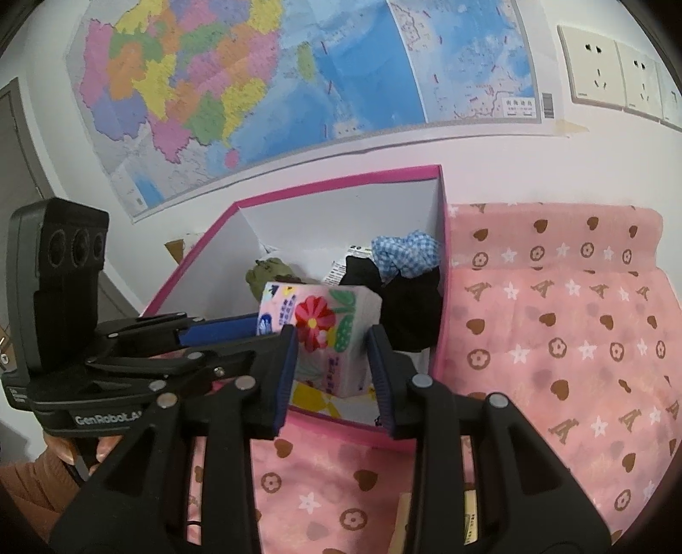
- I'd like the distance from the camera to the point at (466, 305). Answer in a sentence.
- The camera depth at the point at (466, 305) is 236 millimeters.
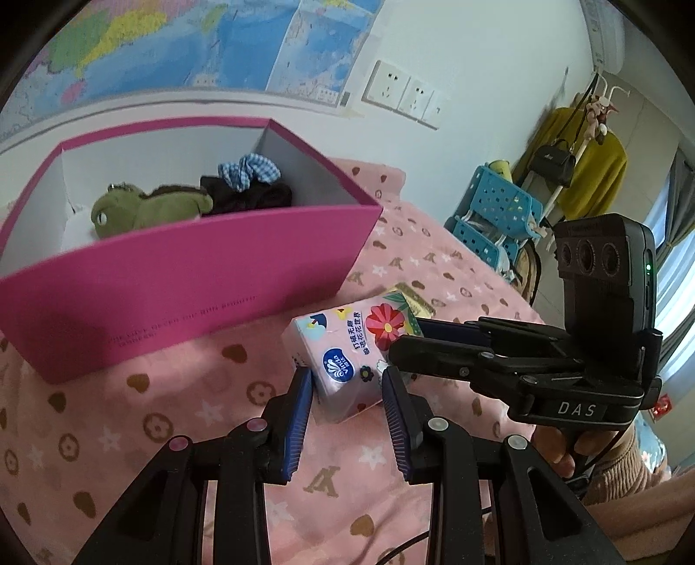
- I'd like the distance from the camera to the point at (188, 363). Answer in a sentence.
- The camera depth at the point at (188, 363) is 167 millimeters.
